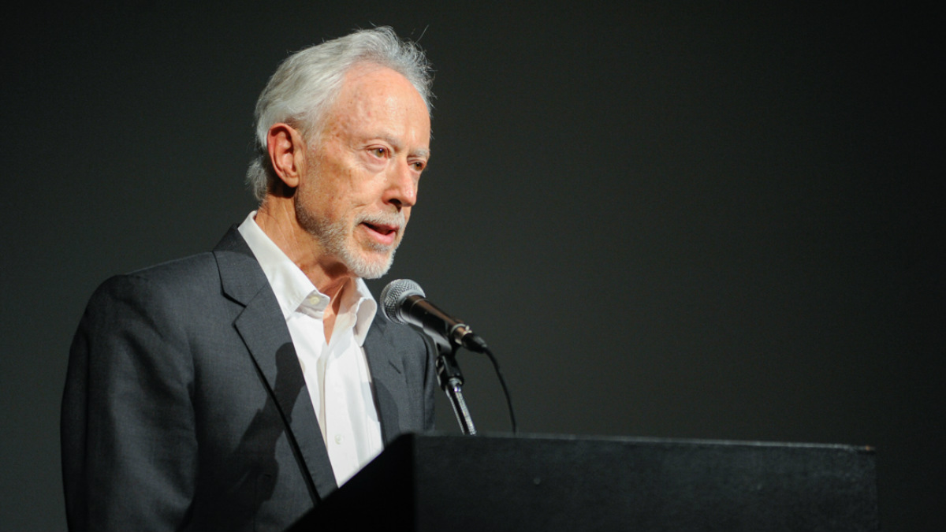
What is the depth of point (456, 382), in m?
4.566
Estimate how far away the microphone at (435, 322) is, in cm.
458.5
